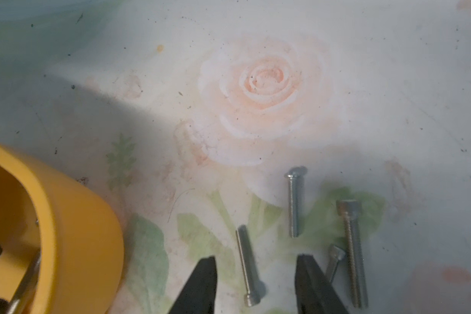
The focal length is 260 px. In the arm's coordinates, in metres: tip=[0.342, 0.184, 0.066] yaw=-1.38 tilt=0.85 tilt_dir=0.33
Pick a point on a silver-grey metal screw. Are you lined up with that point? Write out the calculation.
Silver-grey metal screw: at (348, 206)
Going straight down, the gripper lands at: (265, 254)
Error right in the image ≈ 0.047 m
Error up in the image ≈ 0.023 m
Image right, in the arm's axes = (cos(yaw), sin(yaw)) = (cos(-1.38), sin(-1.38)) = (0.190, -0.982)
Image up, in the arm's axes = (-sin(yaw), cos(yaw)) = (0.982, 0.190)
Move = error right × image right + error up × image up = 0.047 × (0.190, -0.982) + 0.023 × (0.982, 0.190) = (0.032, -0.042) m
Goal = tip + move = (0.342, 0.184) + (0.032, -0.042) = (0.374, 0.142) m
Length of the move = √(0.032² + (-0.042)²) = 0.053 m
Lined up (within 0.02 m)? 0.053 ≥ 0.02, so no
